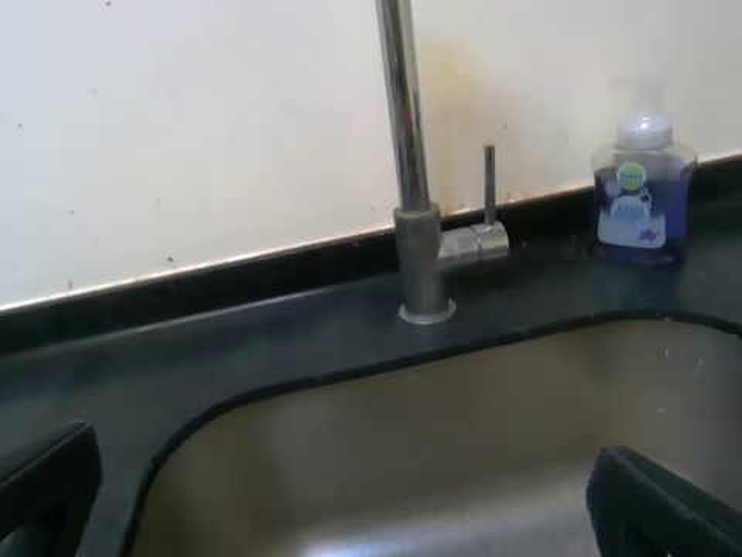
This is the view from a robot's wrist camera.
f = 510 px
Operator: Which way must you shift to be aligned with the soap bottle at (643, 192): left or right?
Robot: right
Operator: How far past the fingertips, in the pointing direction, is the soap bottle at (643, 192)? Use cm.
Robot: 35.2 centimeters
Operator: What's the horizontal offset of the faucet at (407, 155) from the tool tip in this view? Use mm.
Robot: right 41 millimeters
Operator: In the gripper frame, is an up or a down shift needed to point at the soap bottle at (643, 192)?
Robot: down
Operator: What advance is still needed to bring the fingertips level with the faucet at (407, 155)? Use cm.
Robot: 30.4 centimeters
